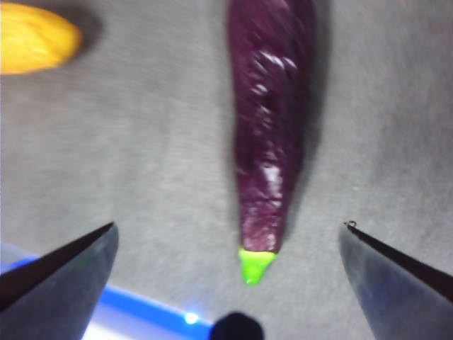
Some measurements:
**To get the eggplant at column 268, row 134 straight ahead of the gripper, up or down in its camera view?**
Up.

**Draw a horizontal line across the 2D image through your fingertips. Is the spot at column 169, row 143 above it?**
Yes.

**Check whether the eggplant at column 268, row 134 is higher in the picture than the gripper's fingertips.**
Yes.

